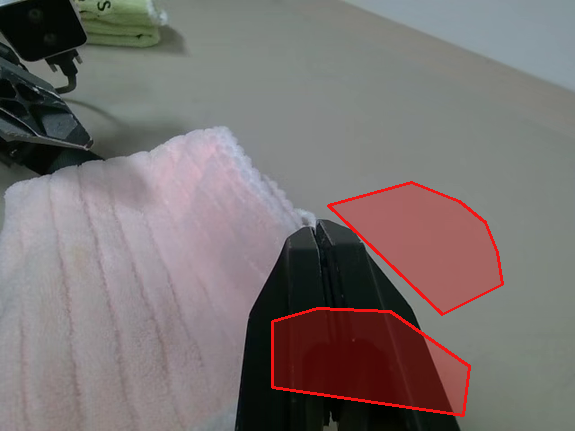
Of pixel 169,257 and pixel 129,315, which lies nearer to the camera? pixel 129,315
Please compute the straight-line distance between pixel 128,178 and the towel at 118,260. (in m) 0.054
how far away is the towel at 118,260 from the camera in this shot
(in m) 0.134
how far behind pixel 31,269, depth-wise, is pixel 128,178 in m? 0.045
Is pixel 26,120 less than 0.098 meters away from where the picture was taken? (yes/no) no
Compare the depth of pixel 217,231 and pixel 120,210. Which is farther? pixel 120,210
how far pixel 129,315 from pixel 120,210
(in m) 0.061
